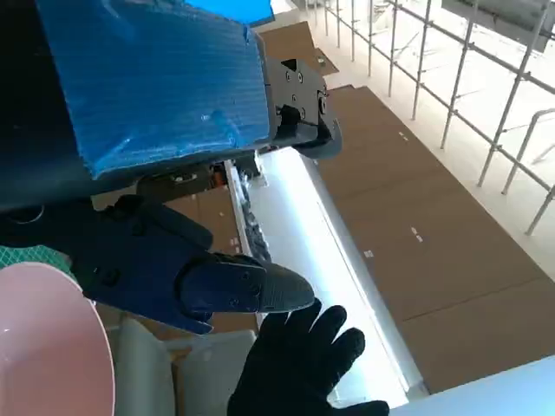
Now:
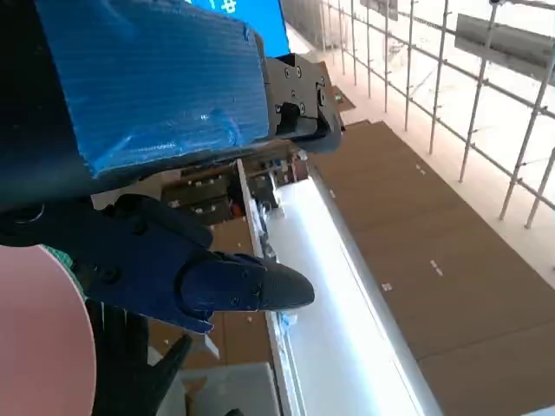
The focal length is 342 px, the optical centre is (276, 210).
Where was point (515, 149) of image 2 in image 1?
[497, 116]
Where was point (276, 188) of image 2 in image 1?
[257, 156]
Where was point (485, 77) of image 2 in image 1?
[471, 40]
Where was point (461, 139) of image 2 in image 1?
[444, 105]
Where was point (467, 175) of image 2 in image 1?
[449, 142]
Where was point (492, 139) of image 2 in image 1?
[474, 105]
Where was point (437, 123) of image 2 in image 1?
[421, 88]
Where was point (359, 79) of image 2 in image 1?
[342, 40]
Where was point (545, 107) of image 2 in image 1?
[529, 73]
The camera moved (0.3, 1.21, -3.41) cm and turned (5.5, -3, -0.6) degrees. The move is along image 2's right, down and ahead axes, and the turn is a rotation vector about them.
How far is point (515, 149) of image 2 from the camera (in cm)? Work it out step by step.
Match in image 1: (497, 116)
Lens distortion: small
Without the rotation = (497, 116) rotated by (-5.5, 3, 0.6) degrees = (519, 150)
Disparity in x = 519 - 515 = 4 px, too small to triangulate
Depth by eye ~ 286.4 cm
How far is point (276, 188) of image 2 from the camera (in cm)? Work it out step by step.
Match in image 1: (257, 156)
Lens distortion: small
Without the rotation = (257, 156) rotated by (-5.5, 3, 0.6) degrees = (275, 189)
Disparity in x = 275 - 276 = -1 px, too small to triangulate
Depth by eye ~ 361.0 cm
